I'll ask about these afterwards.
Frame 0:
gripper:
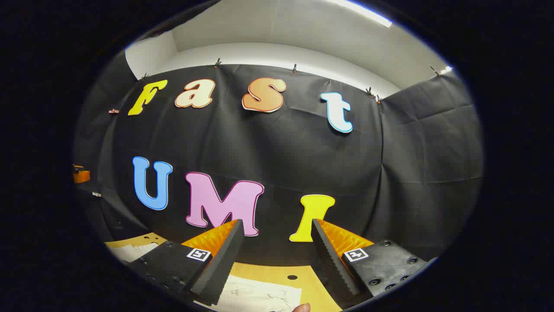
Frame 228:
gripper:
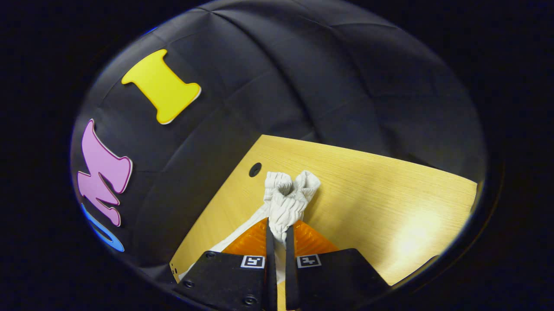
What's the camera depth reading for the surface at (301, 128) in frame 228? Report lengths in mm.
594 mm
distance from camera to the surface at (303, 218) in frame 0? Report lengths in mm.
566 mm
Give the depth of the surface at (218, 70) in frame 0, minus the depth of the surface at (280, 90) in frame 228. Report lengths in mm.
152 mm
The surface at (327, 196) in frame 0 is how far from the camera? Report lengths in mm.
587 mm
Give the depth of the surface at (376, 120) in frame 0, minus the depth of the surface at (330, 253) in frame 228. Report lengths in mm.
702 mm
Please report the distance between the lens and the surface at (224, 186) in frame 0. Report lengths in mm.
535 mm
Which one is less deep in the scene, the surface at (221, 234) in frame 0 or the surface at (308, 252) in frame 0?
the surface at (221, 234) in frame 0
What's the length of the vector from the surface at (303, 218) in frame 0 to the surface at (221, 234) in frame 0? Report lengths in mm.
545 mm
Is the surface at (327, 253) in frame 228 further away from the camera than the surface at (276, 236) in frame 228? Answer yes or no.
no
